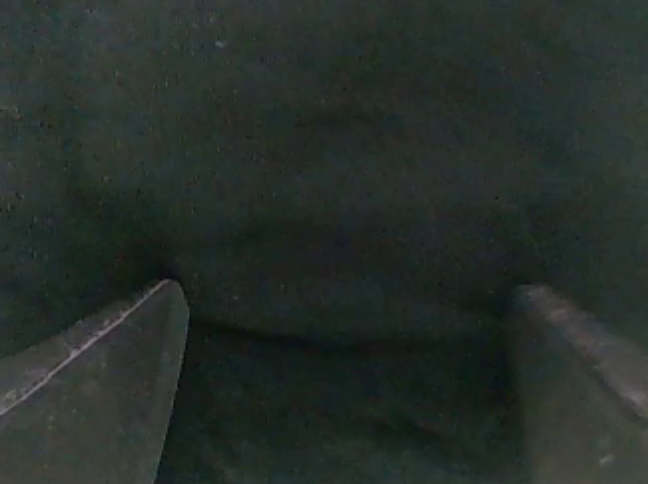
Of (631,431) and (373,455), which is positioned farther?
(373,455)

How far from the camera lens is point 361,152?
0.472ft

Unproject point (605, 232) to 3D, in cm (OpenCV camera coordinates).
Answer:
(5.6, -0.2, 15.2)

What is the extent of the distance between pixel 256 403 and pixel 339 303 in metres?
0.027

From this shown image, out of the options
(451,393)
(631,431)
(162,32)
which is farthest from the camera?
(451,393)

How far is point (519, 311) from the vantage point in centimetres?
14.0

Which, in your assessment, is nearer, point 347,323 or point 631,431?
point 631,431

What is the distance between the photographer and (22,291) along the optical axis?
14.8cm

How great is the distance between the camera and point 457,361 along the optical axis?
15.8 cm

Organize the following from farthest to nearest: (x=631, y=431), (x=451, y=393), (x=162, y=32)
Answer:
1. (x=451, y=393)
2. (x=162, y=32)
3. (x=631, y=431)

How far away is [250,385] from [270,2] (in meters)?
0.073

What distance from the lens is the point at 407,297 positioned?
15.3 centimetres

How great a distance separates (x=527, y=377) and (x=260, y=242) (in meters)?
0.054

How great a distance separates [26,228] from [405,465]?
0.087 meters

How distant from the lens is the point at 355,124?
143mm

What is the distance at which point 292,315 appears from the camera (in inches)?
5.98

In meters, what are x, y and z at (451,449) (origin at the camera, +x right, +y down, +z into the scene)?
(0.027, 0.043, 0.161)

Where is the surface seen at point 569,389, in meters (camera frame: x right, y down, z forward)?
(0.034, 0.020, 0.105)

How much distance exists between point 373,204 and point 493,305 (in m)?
0.033

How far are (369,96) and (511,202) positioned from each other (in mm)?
35

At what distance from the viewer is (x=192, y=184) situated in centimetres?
14.2

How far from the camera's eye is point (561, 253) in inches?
6.01
